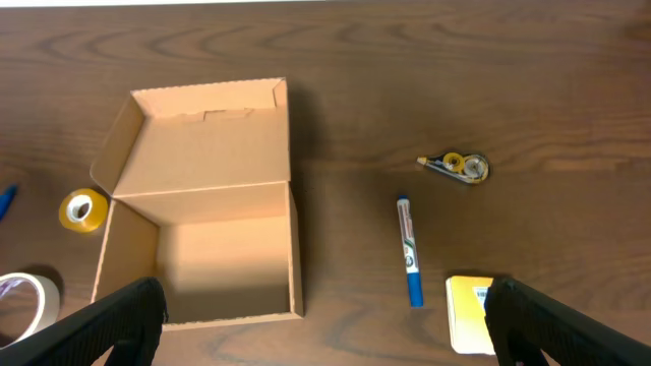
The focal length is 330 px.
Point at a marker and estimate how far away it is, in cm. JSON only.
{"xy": [403, 201], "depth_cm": 42.7}
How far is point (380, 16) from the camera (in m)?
0.58
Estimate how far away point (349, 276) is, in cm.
40.6
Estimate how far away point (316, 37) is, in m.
0.57
